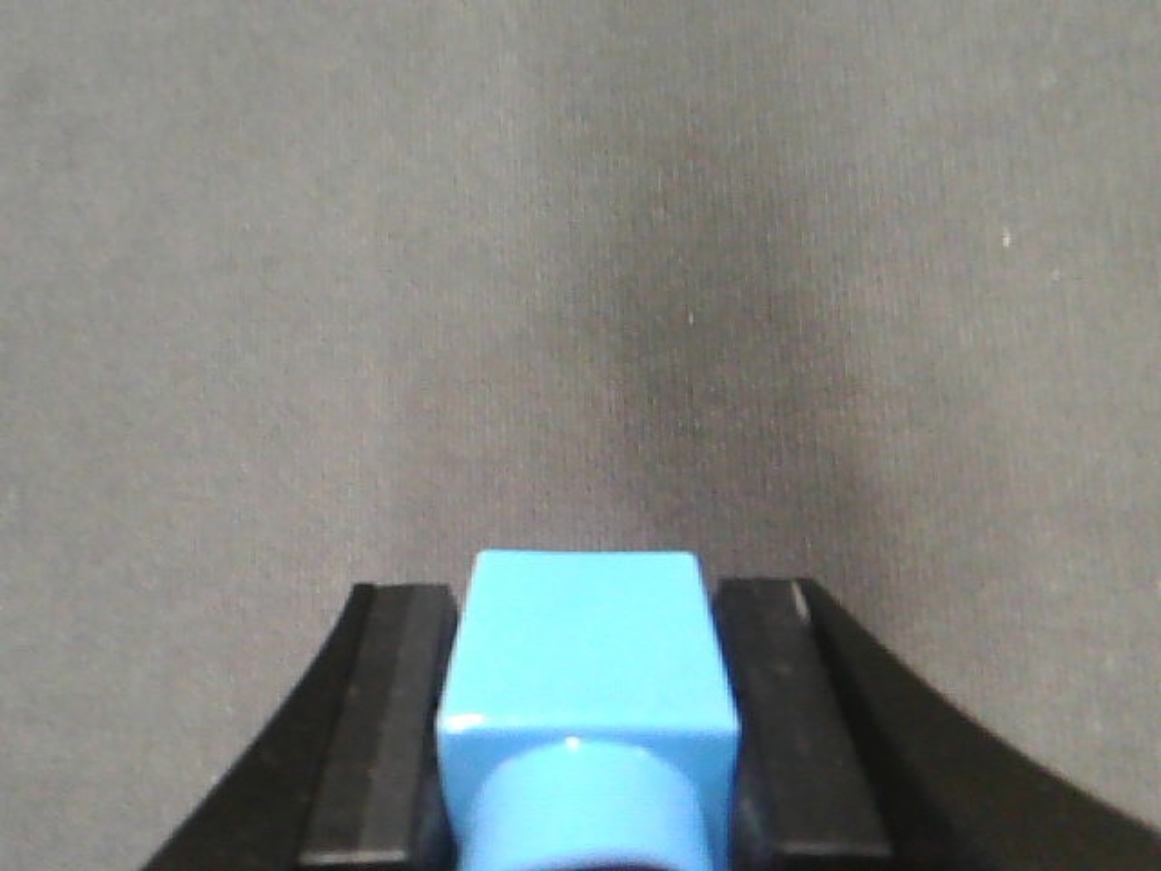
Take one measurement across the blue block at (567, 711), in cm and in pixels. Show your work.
Actual size ~ 2.7 cm
Edges: (439, 711), (735, 711)
Size in the image = 735 - 439 = 296 px
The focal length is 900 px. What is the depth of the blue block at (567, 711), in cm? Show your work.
Distance from the camera = focal length * actual size / size in the image = 900 * 2.7 / 296 = 8.2 cm
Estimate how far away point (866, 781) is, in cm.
7.8
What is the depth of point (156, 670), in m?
0.261
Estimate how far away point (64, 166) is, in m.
0.298
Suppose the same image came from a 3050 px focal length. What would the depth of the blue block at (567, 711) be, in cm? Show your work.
Distance from the camera = focal length * actual size / size in the image = 3050 * 2.7 / 296 = 27.8 cm
